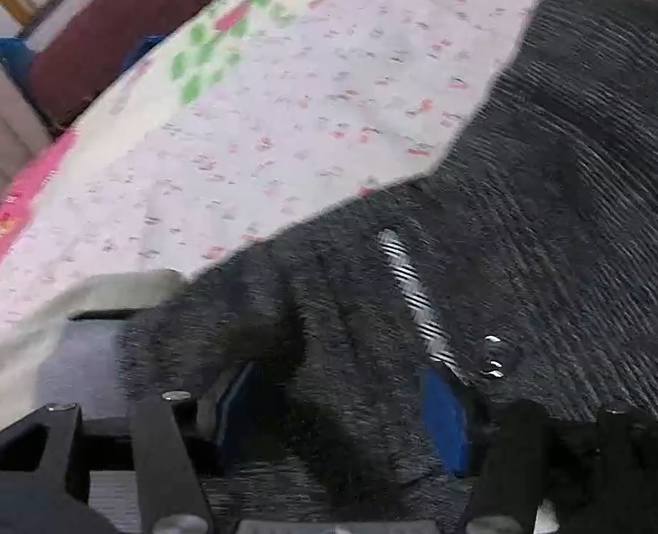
Operator: Is the camera closer to the surface at (146, 416) than to the surface at (61, 465)? Write 1 for yes and 0 for no.
Robot: 0
Operator: Along the viewing direction, how far away is the surface at (68, 234) in m? A rough figure will do.
Robot: 0.55 m.
Operator: please estimate depth for the surface at (592, 512)
Use m. A rough figure will do.
Robot: 0.06 m.
Operator: Is the camera closer to the surface at (105, 31) than to the surface at (344, 155)? Write 1 for yes and 0 for no.
Robot: 0
